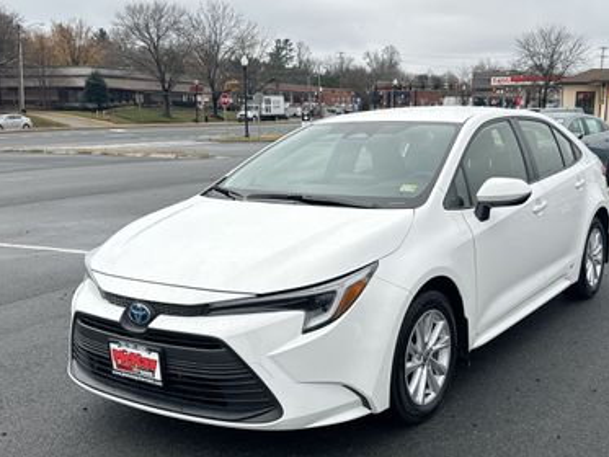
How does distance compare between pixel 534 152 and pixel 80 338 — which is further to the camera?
pixel 534 152

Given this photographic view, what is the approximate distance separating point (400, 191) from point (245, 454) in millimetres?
1677

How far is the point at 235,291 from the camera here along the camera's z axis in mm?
3399

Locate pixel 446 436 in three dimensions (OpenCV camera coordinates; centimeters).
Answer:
(73, 107, 386)

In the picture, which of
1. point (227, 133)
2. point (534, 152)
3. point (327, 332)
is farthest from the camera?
point (227, 133)

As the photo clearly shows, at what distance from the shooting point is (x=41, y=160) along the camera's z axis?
2659cm

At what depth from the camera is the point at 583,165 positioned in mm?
6325

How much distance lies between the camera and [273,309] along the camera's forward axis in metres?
3.38

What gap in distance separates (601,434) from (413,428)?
0.97 m

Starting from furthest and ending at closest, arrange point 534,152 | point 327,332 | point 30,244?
point 30,244 > point 534,152 > point 327,332

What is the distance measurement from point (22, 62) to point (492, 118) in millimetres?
80364

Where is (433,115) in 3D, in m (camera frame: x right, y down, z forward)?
(0.88, -0.77, 5.25)

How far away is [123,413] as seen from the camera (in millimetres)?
4278

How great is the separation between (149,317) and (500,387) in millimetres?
2192

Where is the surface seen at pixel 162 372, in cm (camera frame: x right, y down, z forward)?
(-64, 66, 350)

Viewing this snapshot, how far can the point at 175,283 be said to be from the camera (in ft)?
11.6

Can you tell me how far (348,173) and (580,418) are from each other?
78.3 inches

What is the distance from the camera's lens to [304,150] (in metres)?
5.29

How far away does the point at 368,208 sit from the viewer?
4.19 m

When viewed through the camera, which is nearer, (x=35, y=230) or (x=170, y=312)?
(x=170, y=312)

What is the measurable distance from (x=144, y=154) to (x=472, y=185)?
25.6 metres

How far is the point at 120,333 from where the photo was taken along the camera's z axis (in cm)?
364

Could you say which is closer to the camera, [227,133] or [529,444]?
[529,444]
